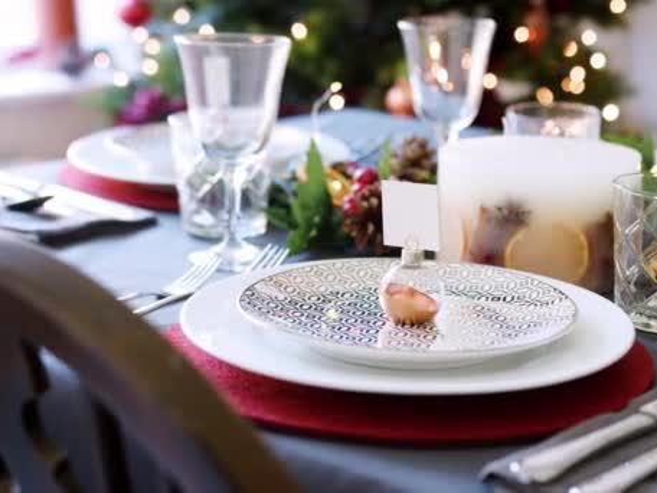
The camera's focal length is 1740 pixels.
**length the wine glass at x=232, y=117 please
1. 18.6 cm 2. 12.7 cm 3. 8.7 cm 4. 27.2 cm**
1

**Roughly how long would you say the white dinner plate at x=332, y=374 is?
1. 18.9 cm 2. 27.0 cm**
2

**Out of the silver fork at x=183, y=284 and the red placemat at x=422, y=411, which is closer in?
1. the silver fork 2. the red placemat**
2

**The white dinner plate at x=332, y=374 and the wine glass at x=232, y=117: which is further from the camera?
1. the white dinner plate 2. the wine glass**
2

